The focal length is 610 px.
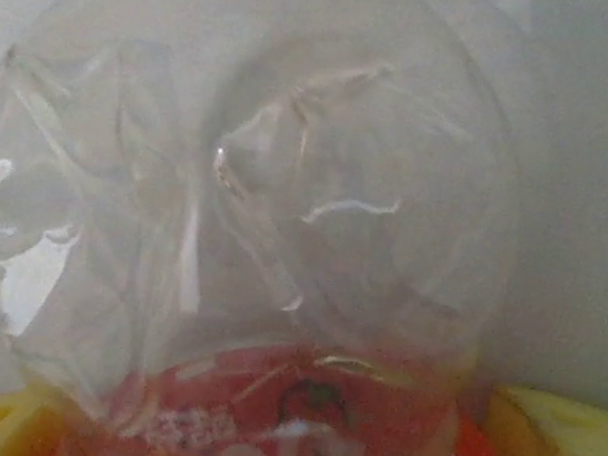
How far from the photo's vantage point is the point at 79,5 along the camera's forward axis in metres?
0.10

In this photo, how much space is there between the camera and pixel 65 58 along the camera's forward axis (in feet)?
0.33

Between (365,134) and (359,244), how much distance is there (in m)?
0.02

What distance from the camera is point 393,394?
0.263ft

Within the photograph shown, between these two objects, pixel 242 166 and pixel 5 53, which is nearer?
pixel 242 166

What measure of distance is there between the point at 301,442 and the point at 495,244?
3.9cm

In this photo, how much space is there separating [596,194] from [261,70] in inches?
1.92

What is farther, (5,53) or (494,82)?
(5,53)

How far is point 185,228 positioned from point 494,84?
0.152 feet

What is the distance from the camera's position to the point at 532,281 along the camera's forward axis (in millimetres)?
87

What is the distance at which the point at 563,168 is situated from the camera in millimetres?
81

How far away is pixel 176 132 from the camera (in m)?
0.09

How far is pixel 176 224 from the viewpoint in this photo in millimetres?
85

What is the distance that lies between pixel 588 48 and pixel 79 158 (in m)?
0.07

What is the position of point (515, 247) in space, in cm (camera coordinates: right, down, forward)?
(2.9, 0.3, 8.7)

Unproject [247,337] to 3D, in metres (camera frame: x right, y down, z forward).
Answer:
(-0.007, 0.014, 0.079)

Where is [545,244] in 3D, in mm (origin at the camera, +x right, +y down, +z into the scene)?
(33, 2, 85)

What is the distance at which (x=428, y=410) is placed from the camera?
0.08 metres

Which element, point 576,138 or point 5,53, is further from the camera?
point 5,53

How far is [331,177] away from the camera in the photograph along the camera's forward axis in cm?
8.9

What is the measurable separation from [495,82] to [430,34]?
0.43 inches
